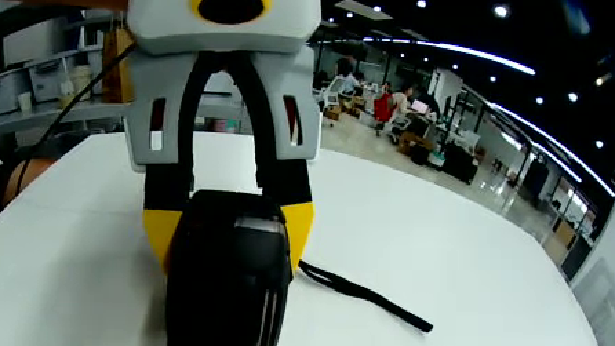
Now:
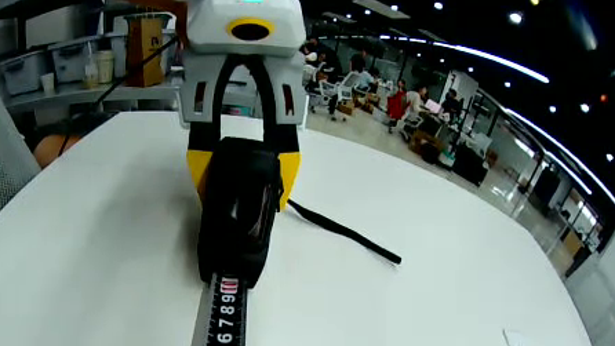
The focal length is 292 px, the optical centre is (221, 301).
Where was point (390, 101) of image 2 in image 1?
[377, 104]
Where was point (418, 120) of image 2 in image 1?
[406, 122]
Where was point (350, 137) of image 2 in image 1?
[337, 144]
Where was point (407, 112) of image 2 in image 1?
[394, 114]
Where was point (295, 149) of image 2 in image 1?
[307, 198]
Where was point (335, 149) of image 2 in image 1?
[336, 168]
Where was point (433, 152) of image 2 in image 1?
[422, 153]
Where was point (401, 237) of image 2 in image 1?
[424, 284]
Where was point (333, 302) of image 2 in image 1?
out of view
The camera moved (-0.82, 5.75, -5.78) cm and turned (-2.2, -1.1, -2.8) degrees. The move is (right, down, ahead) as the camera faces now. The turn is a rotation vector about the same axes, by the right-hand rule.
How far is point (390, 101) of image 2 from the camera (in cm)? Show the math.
Same point in image 1: (377, 104)
Lens distortion: too large to triangulate
Depth by eye: about 317.4 cm
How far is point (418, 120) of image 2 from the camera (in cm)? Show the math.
Same point in image 1: (406, 122)
Lens distortion: too large to triangulate
Depth by eye: about 296.4 cm
